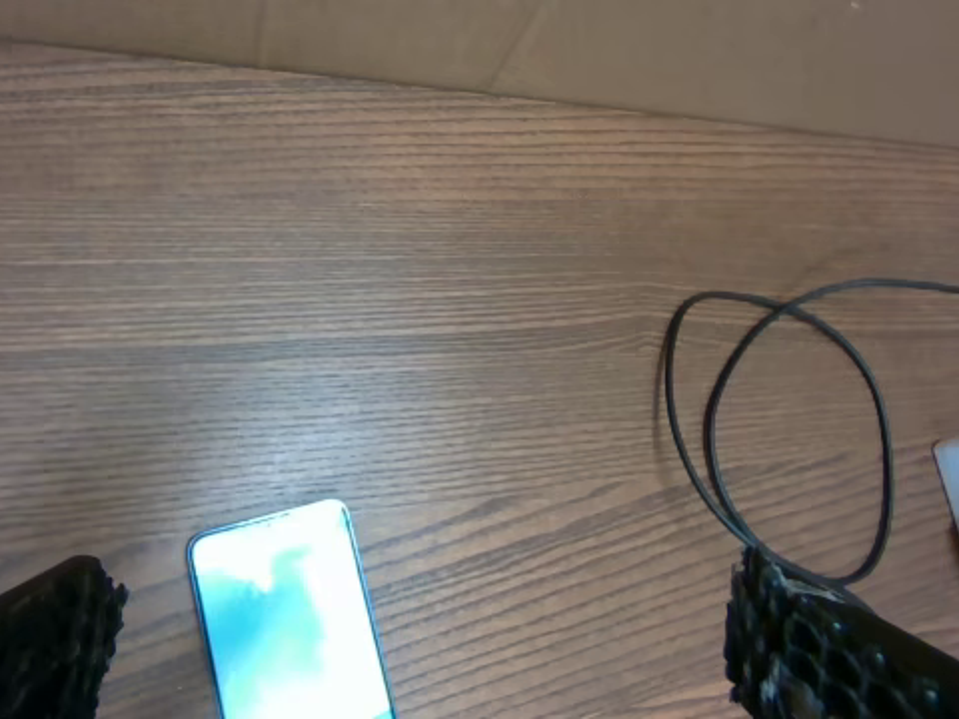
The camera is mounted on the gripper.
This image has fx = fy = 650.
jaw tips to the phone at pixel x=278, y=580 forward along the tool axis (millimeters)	154
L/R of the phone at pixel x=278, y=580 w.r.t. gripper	left
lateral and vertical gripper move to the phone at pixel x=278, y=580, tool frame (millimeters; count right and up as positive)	(-69, -151)
